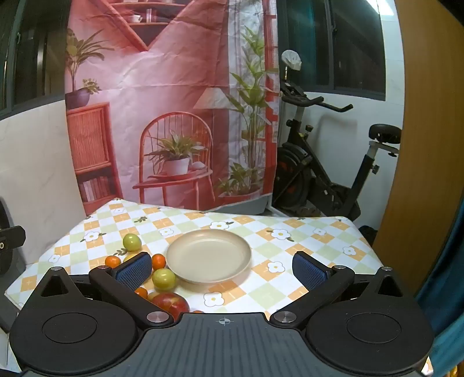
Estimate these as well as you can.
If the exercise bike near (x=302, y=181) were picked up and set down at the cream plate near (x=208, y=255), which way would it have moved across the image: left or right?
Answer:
Left.
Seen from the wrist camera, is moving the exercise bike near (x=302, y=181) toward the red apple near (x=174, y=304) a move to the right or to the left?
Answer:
Left.
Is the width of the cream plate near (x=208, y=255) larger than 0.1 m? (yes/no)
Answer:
Yes.
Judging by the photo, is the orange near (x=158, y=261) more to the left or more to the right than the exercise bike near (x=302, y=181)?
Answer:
Left.
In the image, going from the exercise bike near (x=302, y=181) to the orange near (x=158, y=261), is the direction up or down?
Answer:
Down.
